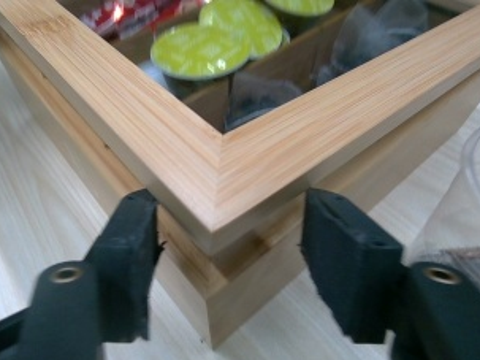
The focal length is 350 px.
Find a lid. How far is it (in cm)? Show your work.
Position in the image: (197, 53)
Endpoints: (151, 52), (249, 52)
Size in pixels = 249 - 151 = 98 px
Actual size: about 5.1 cm
Distance from the camera = focal length * actual size / size in pixels = 350 * 5.1 / 98 = 18.2 cm
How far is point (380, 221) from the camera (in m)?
0.205
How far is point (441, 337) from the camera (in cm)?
5.2
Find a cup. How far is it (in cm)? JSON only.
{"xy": [477, 237], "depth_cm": 11.4}
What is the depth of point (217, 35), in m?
0.184
